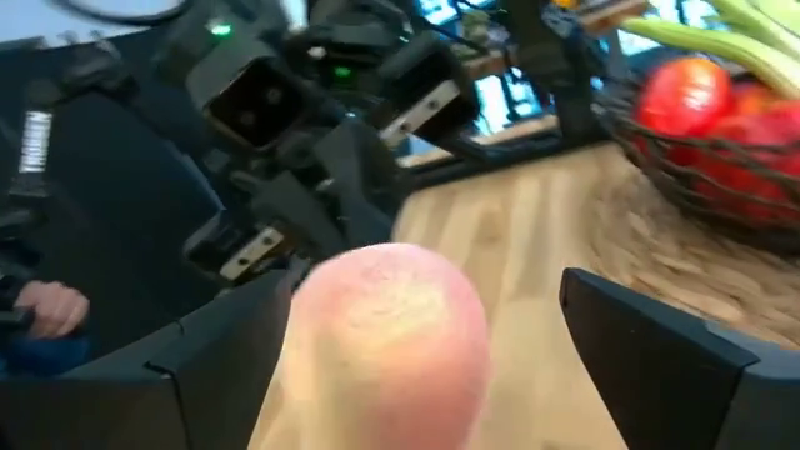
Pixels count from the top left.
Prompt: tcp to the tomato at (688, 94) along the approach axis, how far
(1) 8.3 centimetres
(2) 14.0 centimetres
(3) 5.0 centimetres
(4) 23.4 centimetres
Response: 4

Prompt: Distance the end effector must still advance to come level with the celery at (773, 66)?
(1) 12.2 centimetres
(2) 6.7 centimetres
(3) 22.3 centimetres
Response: 3

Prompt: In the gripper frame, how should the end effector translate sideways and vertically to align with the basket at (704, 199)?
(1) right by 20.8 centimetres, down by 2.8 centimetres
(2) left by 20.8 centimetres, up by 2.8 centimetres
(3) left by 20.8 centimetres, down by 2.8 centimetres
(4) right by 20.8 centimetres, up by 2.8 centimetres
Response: 1

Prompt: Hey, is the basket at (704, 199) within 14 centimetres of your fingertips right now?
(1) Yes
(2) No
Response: 2

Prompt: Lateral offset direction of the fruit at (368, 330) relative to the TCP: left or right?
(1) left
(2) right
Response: 1

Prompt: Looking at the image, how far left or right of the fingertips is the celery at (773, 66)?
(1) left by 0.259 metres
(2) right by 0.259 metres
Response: 2

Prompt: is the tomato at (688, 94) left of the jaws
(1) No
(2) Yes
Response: 1

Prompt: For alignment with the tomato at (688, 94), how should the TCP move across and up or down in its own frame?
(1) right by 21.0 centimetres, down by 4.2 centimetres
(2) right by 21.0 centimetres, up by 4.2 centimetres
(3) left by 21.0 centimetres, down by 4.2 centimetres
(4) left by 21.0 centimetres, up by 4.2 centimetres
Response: 2

